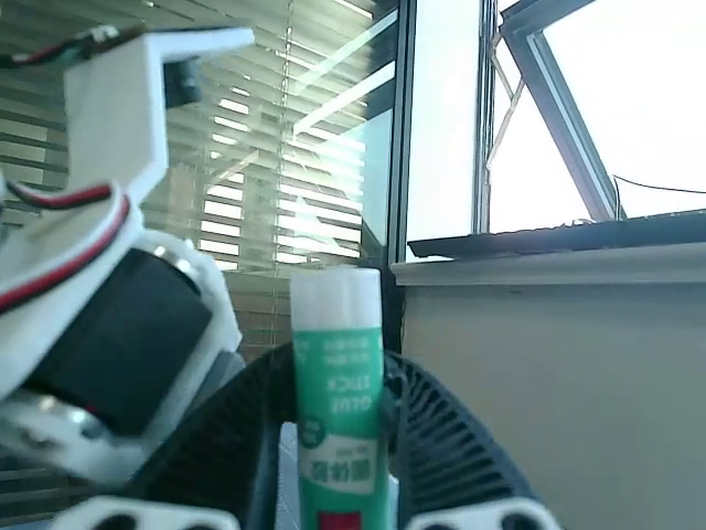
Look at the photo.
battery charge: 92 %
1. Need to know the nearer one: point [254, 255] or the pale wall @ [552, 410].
the pale wall @ [552, 410]
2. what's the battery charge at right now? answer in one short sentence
the battery charge is at 92 %.
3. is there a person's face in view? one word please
no
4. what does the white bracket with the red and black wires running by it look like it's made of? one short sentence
it looks like it's made of white plastic.
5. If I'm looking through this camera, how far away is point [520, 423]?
54.1 centimeters
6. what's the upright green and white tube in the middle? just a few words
a glue stick
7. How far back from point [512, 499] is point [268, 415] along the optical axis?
2.3 centimeters
